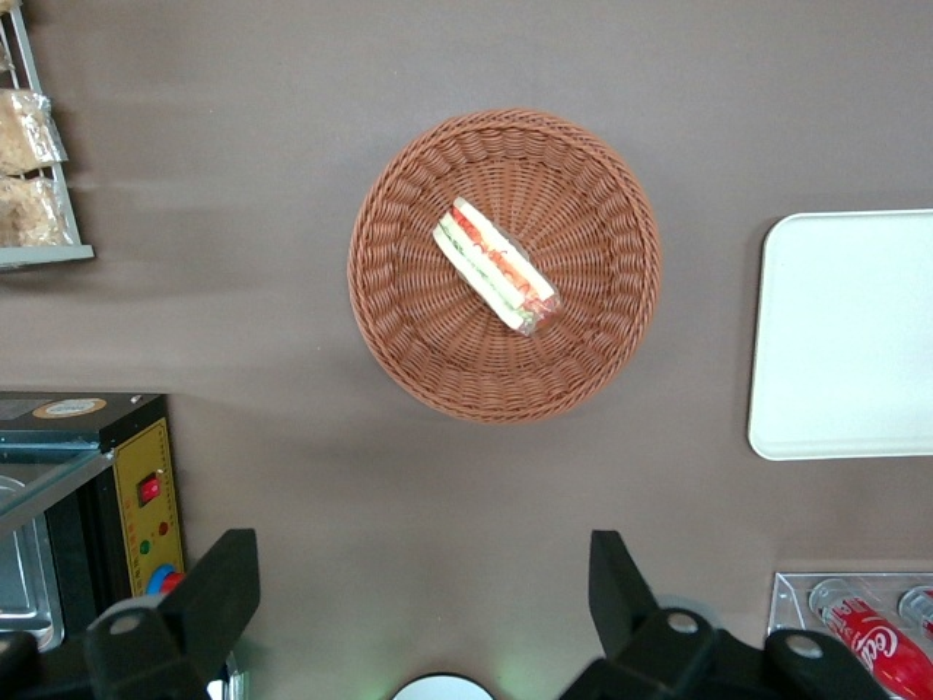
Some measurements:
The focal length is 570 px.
Q1. Which is the smaller physical object here, the basket at [401, 334] or the sandwich at [496, 267]?
A1. the sandwich

Q2. In the wrist camera's frame, what's the left/right, up/down and forward/back translation from the sandwich at [496, 267] to the basket at [401, 334]? Report lengths in cm.
A2. 9.2 cm to the left, 5.4 cm down and 9.3 cm forward

